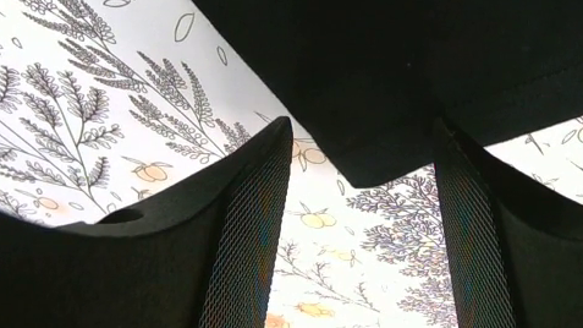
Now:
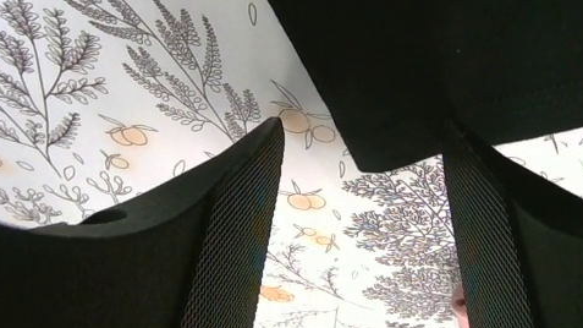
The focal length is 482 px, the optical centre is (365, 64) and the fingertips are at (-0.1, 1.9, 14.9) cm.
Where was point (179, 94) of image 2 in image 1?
[181, 132]
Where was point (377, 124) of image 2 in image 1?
[356, 142]
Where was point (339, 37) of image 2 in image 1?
[298, 67]
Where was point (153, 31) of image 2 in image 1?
[146, 80]
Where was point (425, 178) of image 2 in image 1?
[421, 189]
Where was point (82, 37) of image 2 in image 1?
[92, 91]
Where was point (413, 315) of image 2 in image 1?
[453, 325]
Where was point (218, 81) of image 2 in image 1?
[210, 117]
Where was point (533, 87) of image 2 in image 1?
[493, 92]
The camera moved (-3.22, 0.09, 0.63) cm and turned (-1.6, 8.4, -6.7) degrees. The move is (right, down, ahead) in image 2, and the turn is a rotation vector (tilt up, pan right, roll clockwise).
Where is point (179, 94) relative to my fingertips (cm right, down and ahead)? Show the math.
Match in image 1: (181, 132)
Lens distortion: small
Without the rotation = (181, 132) rotated by (1.6, -8.4, 6.7) degrees = (89, 95)
Disparity in x = 89 − 179 = -90 px
Pixels from centre = 89 − 365 = -276 px
Depth = (focal length × move right − pixels from centre × move ahead) ÷ disparity = (482 × (-3.22) − (-276) × 0.63) ÷ (-90) = (-1552.04 − (-173.88)) ÷ (-90) = -1378.16 ÷ (-90) = 15.3 cm
Right of the camera = (x − centre x) × depth ÷ focal length = (179 − 365) × 15.3 ÷ 482 = -5.9 cm
Down from the camera = (y − centre y) × depth ÷ focal length = (94 − 64) × 15.3 ÷ 482 = 1.0 cm
From the fingertips = (right, down, depth) − fingertips = (-5.9, 1.0, 15.3) − (-0.1, 1.9, 14.9) = (-5.8, -0.9, 0.4) cm
Would closing now pinch that exact spot? no
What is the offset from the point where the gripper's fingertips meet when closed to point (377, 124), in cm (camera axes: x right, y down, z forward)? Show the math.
Match in image 1: (356, 142)
Lens distortion: small
Without the rotation = (356, 142) rotated by (1.6, -8.4, 6.7) degrees = (277, 124)
Disparity in x = 277 − 377 = -100 px
Pixels from centre = 277 − 365 = -88 px
Depth = (focal length × move right − pixels from centre × move ahead) ÷ disparity = (482 × (-3.22) − (-88) × 0.63) ÷ (-100) = (-1552.04 − (-55.44)) ÷ (-100) = -1496.6 ÷ (-100) = 15.0 cm
Right of the camera = (x − centre x) × depth ÷ focal length = (377 − 365) × 15.0 ÷ 482 = 0.4 cm
Down from the camera = (y − centre y) × depth ÷ focal length = (124 − 64) × 15.0 ÷ 482 = 1.9 cm
From the fingertips = (right, down, depth) − fingertips = (0.4, 1.9, 15.0) − (-0.1, 1.9, 14.9) = (0.5, 0.0, 0.1) cm
Would closing now pinch that exact spot? yes
